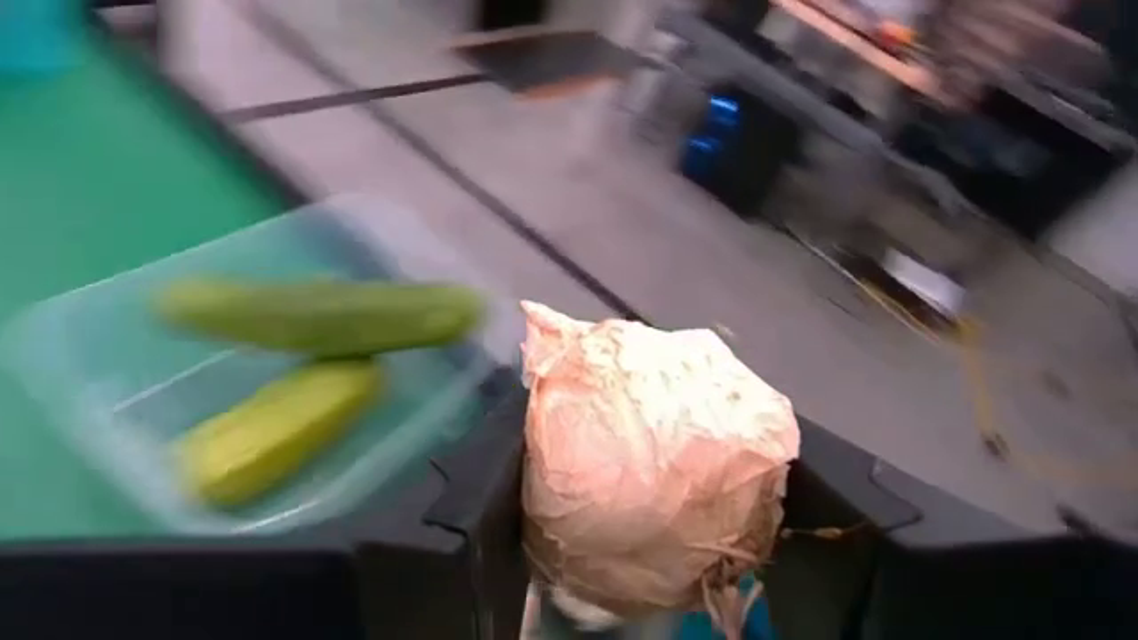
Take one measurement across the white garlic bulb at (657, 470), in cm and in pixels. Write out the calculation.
Physical size ≈ 3.6 cm
Edge pixels: (524, 470), (787, 471)
Apparent size = sqrt((787 - 524)^2 + (471 - 470)^2) = 263 px
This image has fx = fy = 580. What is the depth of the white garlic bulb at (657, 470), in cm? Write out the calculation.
Depth = focal length * physical size / apparent size = 580 * 3.6 / 263 = 7.9 cm
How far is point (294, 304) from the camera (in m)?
0.315
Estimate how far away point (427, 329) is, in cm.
35.4
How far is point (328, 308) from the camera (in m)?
0.324
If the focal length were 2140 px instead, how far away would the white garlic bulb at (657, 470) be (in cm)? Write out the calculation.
Depth = focal length * physical size / apparent size = 2140 * 3.6 / 263 = 29.3 cm
